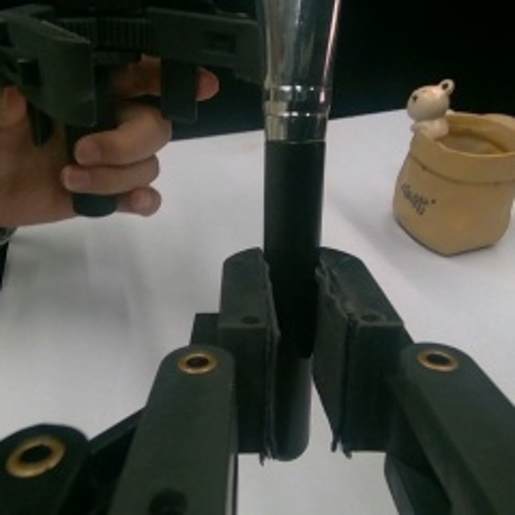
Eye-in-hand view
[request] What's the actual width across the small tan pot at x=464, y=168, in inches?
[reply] 3.0 in
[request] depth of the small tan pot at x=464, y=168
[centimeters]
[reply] 29.1 cm
